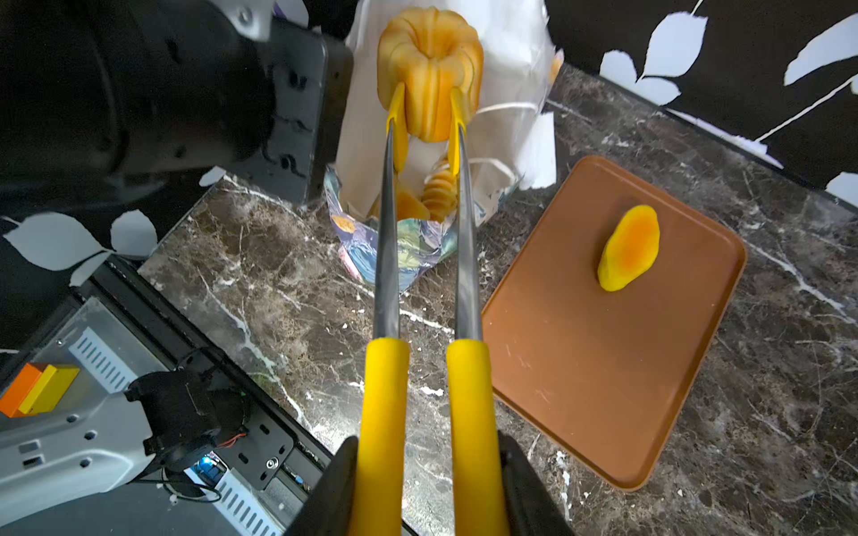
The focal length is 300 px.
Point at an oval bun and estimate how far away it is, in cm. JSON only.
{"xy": [629, 248], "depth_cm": 40.6}
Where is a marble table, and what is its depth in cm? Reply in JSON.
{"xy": [765, 418], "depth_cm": 38.9}
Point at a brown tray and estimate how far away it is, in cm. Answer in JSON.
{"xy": [580, 371], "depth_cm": 40.8}
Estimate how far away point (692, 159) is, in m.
0.482
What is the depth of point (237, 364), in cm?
43.0
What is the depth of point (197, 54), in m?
0.098
